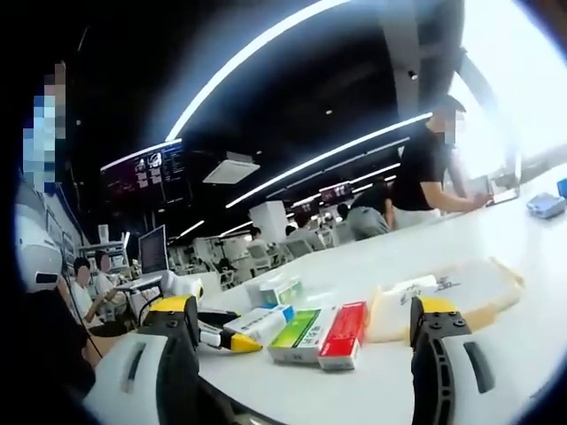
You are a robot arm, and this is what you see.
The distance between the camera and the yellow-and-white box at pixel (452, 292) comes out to 19 centimetres.
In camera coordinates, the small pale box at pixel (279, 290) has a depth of 43 centimetres.
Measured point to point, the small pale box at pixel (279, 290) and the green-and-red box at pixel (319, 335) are 24 centimetres apart.
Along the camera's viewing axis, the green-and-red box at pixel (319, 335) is 21 centimetres out.
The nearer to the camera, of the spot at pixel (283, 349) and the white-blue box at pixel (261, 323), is the spot at pixel (283, 349).
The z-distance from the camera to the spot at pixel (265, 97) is 230 centimetres.
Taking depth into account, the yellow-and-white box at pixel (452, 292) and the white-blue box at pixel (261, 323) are 32 centimetres apart.
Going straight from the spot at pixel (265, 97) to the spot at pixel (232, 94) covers 50 centimetres.
